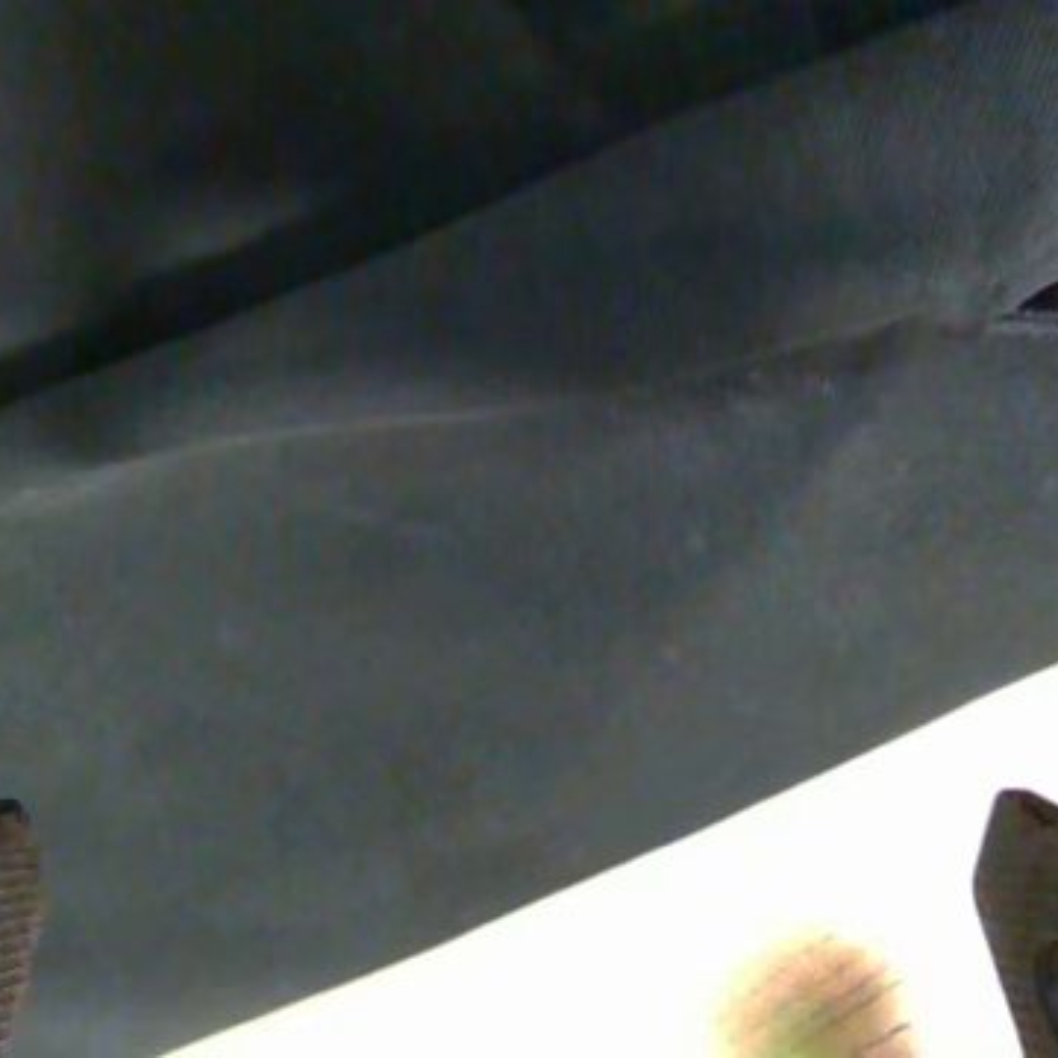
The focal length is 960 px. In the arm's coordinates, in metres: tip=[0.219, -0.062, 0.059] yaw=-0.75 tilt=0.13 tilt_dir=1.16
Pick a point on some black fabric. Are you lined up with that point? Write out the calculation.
Black fabric: pixel (401, 592)
Going straight down, the gripper lands at: (520, 600)
Offset right in the picture: about -0.021 m
Offset up in the picture: about 0.000 m
Picture right, in the arm's axes = (cos(yaw), sin(yaw)) = (cos(-0.75), sin(-0.75)) = (0.732, -0.682)
Picture up, in the arm's axes = (-sin(yaw), cos(yaw)) = (0.682, 0.732)
Move = offset right * picture right + offset up * picture up = -0.021 * (0.732, -0.682) + 0.000 * (0.682, 0.732) = (-0.015, 0.014) m
Target = tip + move = (0.219, -0.062) + (-0.015, 0.014) = (0.204, -0.048) m
Distance to move = sqrt((-0.015)^2 + 0.014^2) = 0.021 m
Lined up (within 0.02 m)? 0.021 >= 0.02, so no
